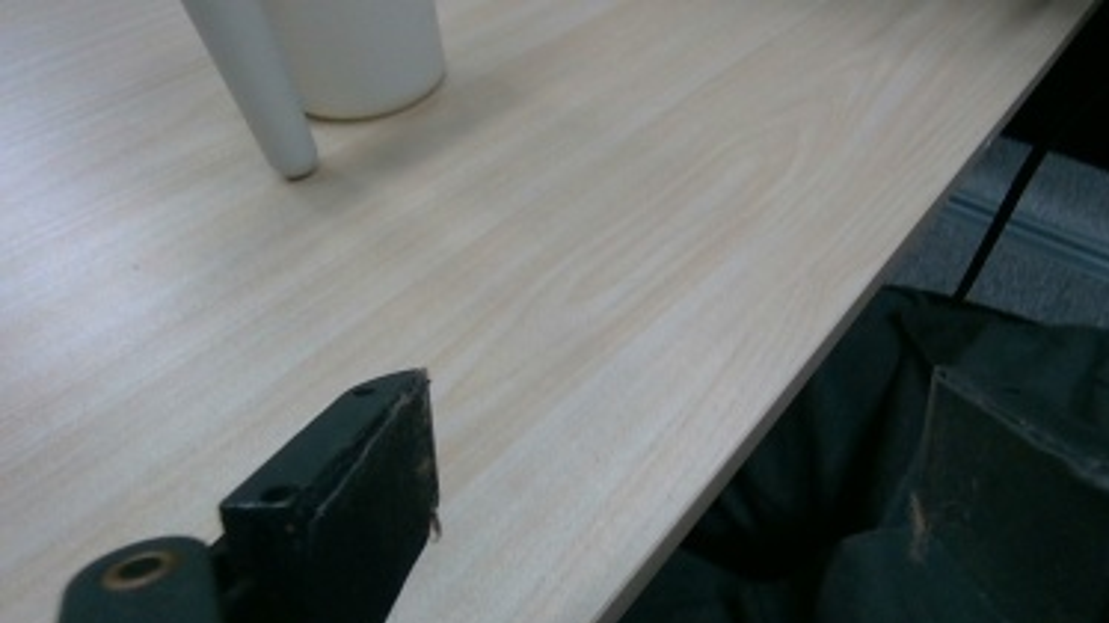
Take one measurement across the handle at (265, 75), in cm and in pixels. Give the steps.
True size: about 1.9 cm
Opposite edges: (231, 95), (286, 65)
Apparent size = sqrt((286 - 231)^2 + (95 - 65)^2) = 63 px
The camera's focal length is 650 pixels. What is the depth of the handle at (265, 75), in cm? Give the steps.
Depth = focal length * true size / apparent size = 650 * 1.9 / 63 = 19.6 cm
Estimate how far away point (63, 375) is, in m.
0.173
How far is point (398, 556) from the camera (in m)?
0.086
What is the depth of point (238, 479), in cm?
15.4
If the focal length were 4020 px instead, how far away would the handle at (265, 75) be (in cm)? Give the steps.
Depth = focal length * true size / apparent size = 4020 * 1.9 / 63 = 121.2 cm
